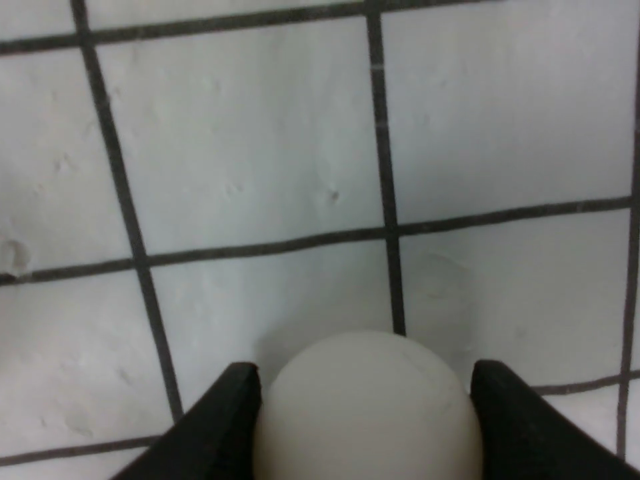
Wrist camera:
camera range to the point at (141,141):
107 mm
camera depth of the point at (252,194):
111 mm
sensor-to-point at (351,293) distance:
118 mm
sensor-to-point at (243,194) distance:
111 mm
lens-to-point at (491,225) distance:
115 mm
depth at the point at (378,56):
104 mm
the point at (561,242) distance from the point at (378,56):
51 mm
